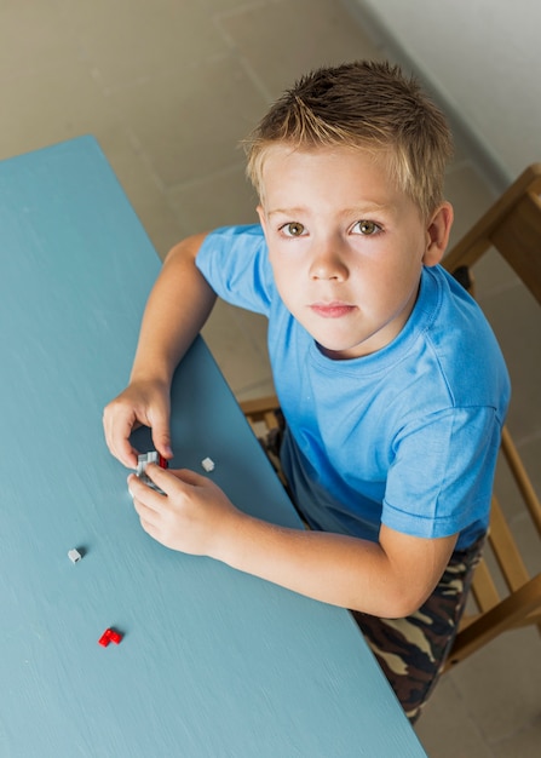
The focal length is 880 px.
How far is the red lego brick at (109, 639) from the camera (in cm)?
85.1
